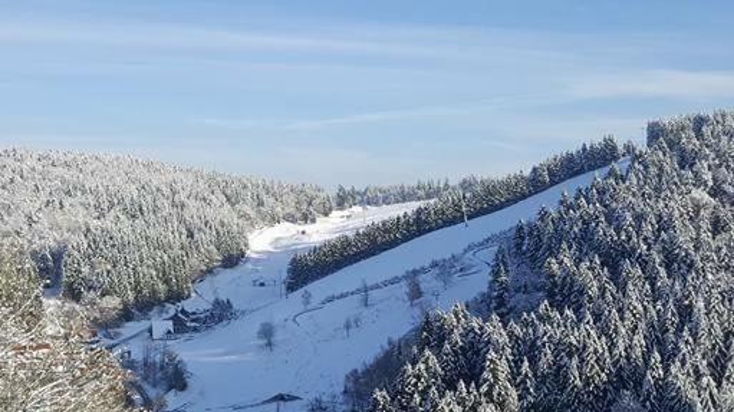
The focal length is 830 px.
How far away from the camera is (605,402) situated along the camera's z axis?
263 ft

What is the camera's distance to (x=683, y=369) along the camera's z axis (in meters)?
77.0

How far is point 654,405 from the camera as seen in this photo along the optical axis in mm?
76621

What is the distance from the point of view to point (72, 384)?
1679 cm

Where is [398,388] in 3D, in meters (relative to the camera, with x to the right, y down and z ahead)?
(2.97, 17.65, 79.82)

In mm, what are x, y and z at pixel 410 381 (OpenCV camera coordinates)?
(4034, 16754, 78961)

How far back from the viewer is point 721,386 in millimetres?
76826

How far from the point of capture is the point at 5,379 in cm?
1330

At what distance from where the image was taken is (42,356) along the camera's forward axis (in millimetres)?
13890

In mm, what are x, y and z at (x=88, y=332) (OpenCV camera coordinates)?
(-5632, 2552, 16347)

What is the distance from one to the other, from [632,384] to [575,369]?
5942 millimetres

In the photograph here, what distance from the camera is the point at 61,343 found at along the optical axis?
1538 cm

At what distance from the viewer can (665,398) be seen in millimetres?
75554
